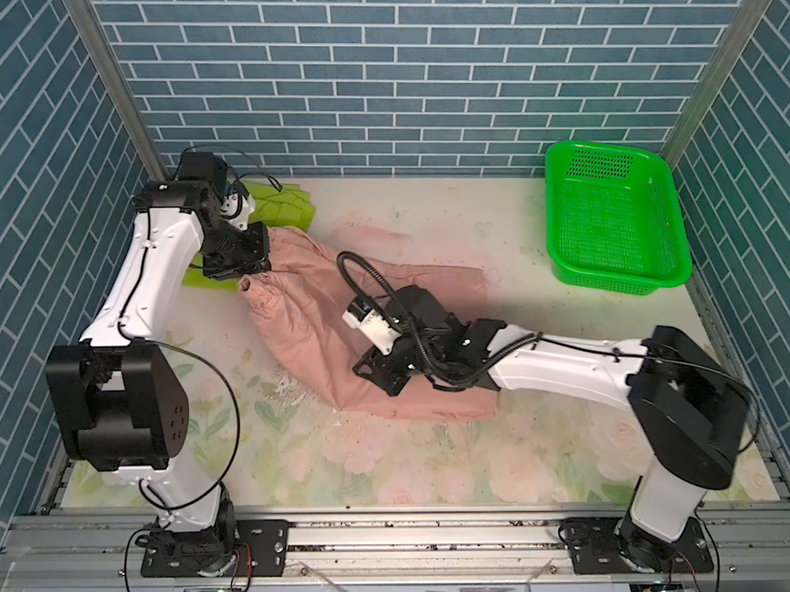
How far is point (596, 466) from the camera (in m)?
0.833
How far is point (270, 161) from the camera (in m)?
1.267
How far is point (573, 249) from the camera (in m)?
1.113
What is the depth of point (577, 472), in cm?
82.5
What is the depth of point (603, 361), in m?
0.521
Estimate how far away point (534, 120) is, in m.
1.157
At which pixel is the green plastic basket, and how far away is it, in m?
(615, 214), 1.182 m
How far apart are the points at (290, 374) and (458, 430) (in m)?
0.293
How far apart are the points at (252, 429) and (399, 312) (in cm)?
39.6
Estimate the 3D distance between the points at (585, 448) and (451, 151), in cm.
68.8
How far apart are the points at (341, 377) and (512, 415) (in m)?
0.298
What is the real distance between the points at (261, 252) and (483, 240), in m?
0.544
